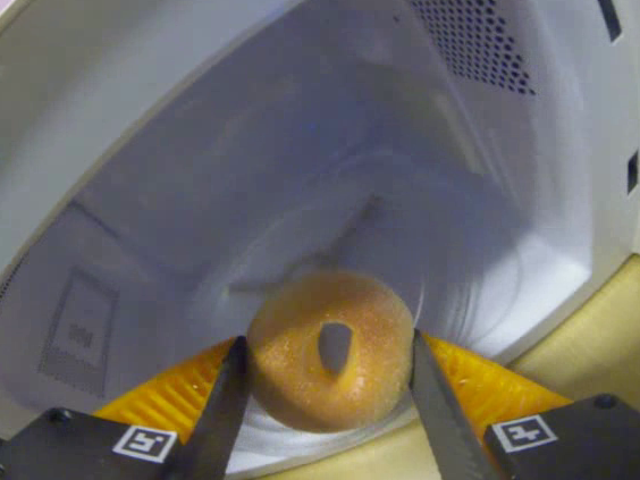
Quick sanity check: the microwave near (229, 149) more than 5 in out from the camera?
yes
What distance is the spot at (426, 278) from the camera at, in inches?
It's roughly 7.8 in from the lens.
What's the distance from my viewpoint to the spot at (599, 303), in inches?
The camera is 6.5 in from the spot at (599, 303).
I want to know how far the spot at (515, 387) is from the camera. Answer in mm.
96 mm, roughly.
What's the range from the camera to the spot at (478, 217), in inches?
It's 8.0 in away.
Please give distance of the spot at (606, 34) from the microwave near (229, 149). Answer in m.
approx 0.264 m
